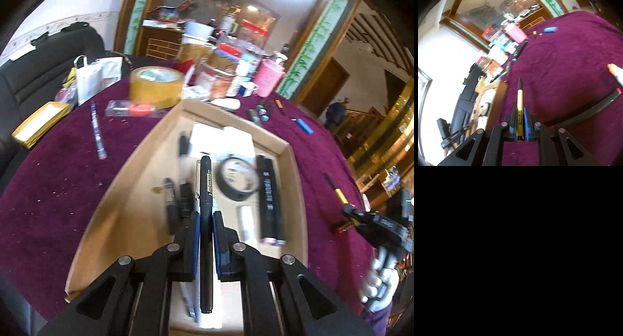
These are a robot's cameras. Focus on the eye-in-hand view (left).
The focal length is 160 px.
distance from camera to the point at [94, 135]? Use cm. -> 18.5 centimetres
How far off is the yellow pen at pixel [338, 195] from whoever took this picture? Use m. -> 0.215 metres
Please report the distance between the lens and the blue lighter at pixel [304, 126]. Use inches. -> 19.0 inches
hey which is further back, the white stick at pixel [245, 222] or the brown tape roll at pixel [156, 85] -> the brown tape roll
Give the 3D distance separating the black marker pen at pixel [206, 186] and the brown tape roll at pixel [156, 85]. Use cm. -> 20.6 centimetres
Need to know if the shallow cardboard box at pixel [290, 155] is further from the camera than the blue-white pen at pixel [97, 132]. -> yes
